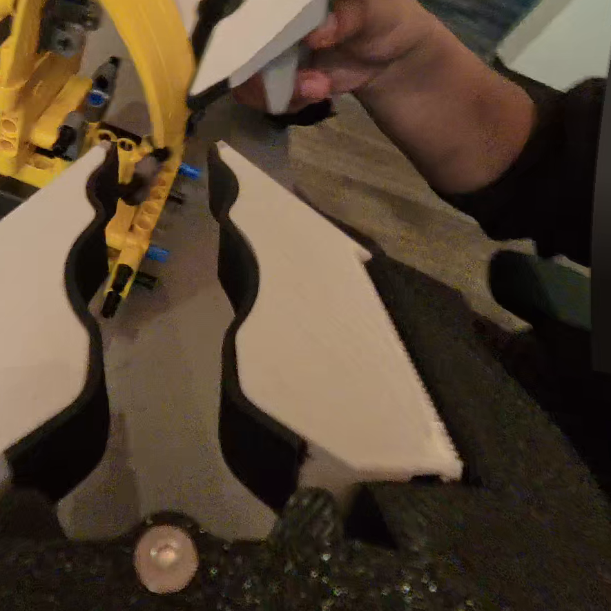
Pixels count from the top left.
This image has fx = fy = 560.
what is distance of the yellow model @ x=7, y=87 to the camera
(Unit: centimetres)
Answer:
About 12.8 centimetres.
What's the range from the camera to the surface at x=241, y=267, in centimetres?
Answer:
About 10.2 centimetres.
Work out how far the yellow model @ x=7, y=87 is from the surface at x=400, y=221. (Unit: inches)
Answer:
About 64.8 inches.
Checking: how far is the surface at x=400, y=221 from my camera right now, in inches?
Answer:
About 68.0 inches.
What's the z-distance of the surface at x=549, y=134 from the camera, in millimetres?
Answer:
About 381 millimetres.
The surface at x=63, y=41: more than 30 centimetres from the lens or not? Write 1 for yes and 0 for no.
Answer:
0
